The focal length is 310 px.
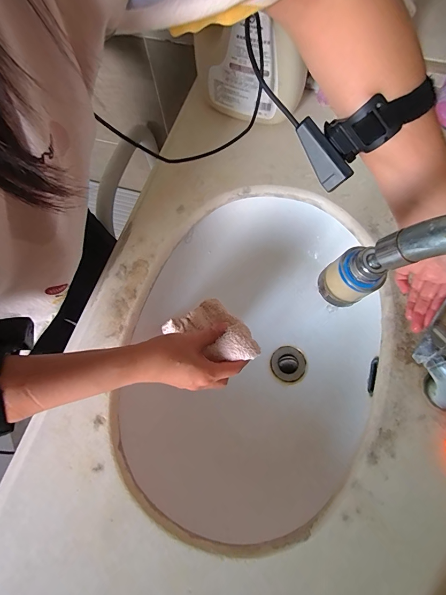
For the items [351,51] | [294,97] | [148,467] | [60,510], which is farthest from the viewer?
[294,97]

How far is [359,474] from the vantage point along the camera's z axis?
1.158ft

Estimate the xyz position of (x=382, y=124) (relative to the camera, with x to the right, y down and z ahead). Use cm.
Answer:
(13.0, -14.1, 25.2)

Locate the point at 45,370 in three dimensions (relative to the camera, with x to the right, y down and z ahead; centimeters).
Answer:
(-16.1, 6.6, 27.9)

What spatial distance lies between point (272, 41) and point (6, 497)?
66.0 cm

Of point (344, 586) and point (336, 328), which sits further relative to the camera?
point (336, 328)

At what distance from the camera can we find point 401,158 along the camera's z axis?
266 millimetres

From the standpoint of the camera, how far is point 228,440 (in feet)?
1.528

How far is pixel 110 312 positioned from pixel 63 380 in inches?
6.38

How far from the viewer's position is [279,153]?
0.511m

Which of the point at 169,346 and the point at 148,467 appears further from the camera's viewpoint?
the point at 148,467

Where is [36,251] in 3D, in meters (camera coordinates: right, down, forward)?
(-0.184, -0.046, 0.304)

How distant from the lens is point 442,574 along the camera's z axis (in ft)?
1.030

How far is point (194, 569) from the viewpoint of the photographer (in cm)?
32.5

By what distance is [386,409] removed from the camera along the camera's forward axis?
37.5cm

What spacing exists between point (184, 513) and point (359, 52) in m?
0.491

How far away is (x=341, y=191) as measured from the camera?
488mm

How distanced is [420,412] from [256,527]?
24.4 centimetres

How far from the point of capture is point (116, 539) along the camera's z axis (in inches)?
13.24

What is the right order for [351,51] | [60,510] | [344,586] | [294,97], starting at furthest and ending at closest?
1. [294,97]
2. [60,510]
3. [344,586]
4. [351,51]

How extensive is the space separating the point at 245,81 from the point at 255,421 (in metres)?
0.527

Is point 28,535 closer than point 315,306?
Yes

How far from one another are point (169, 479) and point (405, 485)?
281 mm
